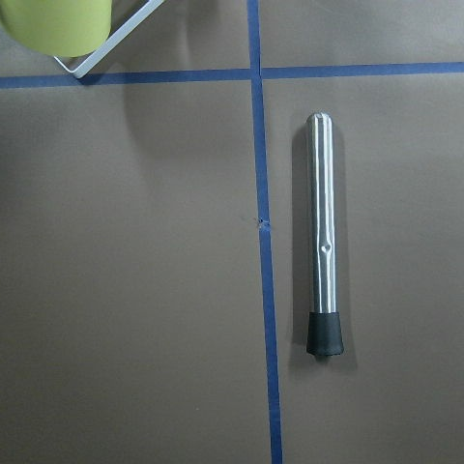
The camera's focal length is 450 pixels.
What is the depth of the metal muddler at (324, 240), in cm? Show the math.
True span ≈ 20.5 cm
Opposite edges: (324, 113), (324, 355)
Span in the image = 355 - 113 = 242 px
Distance = focal length * true span / span in the image = 450 * 20.5 / 242 = 38.1 cm
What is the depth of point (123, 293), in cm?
38.9
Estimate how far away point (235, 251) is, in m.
0.396
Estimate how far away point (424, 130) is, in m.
0.409
